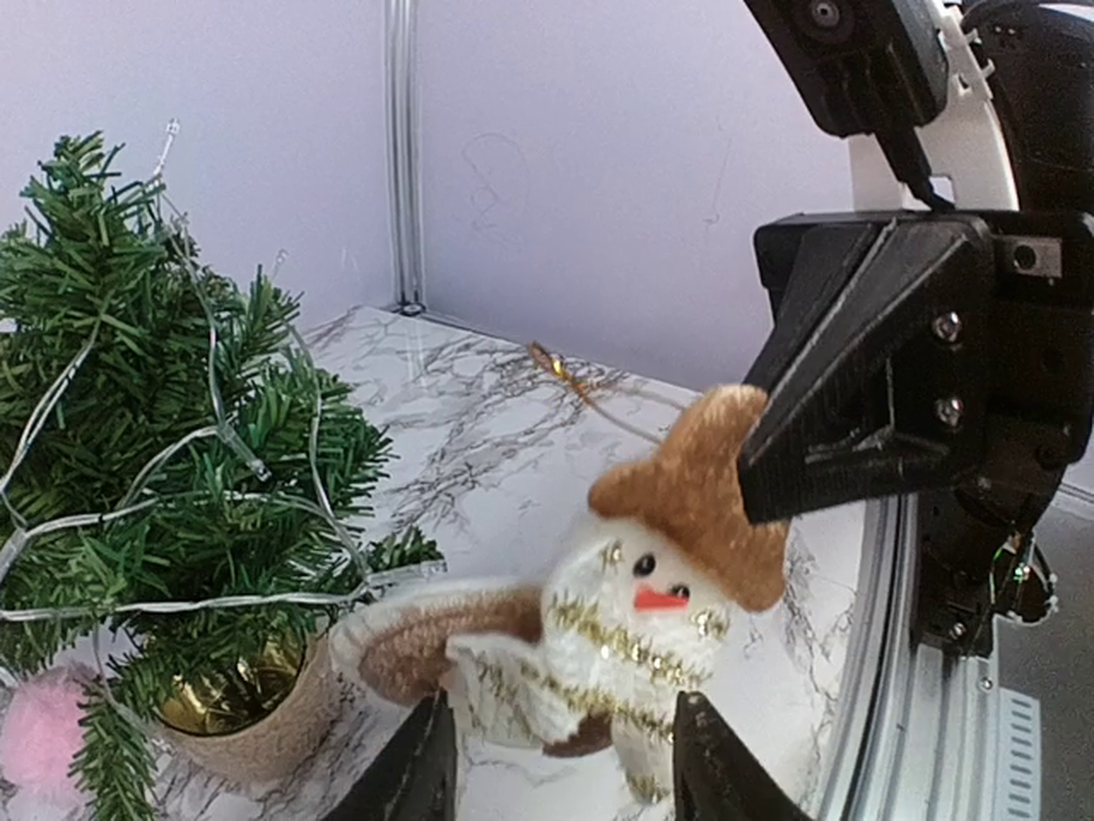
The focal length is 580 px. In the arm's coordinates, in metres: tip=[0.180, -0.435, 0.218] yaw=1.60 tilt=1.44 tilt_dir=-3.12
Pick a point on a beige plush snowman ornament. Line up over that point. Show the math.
Beige plush snowman ornament: pixel (571, 666)
Spot straight below the gripper: (563, 722)
Gap right in the picture: about 0.001 m
Gap up in the picture: about 0.007 m
Picture right, in the arm's axes = (cos(yaw), sin(yaw)) = (cos(1.60), sin(1.60)) = (-0.029, 1.000)
Picture up, in the arm's axes = (-sin(yaw), cos(yaw)) = (-1.000, -0.029)
Move = gap right * picture right + gap up * picture up = 0.001 * (-0.029, 1.000) + 0.007 * (-1.000, -0.029) = (-0.007, 0.001) m
New position = tip + move = (0.180, -0.435) + (-0.007, 0.001) = (0.173, -0.434) m
Length of the move = sqrt((-0.007)^2 + 0.001^2) = 0.007 m
Lined up before the move (within 0.02 m)? 0.007 < 0.02, so yes
